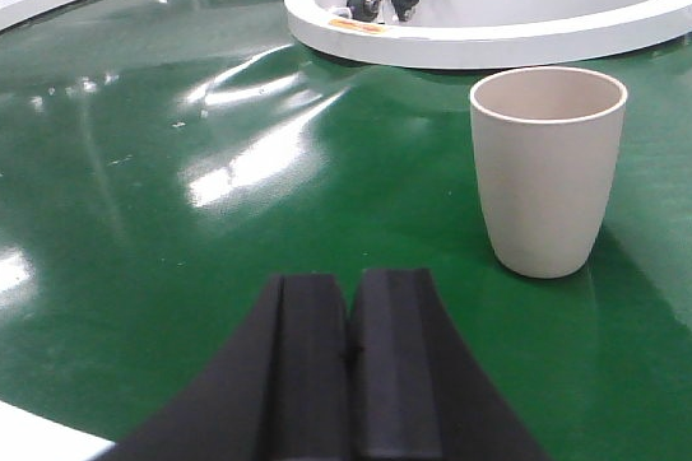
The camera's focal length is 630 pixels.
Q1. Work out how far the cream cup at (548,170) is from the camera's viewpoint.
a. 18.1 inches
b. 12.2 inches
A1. b

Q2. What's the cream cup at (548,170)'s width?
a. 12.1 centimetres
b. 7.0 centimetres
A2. b

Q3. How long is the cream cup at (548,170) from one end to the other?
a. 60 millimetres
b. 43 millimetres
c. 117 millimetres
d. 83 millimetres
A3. c

